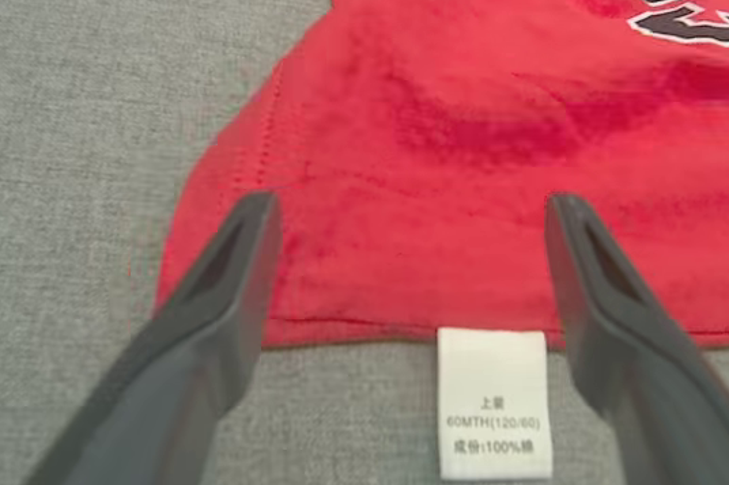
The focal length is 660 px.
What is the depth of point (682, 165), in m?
0.199
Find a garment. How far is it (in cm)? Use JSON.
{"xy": [611, 91], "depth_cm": 20.4}
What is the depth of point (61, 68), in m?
0.175
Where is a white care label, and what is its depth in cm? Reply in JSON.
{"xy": [491, 404], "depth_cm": 14.6}
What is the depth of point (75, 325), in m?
0.135
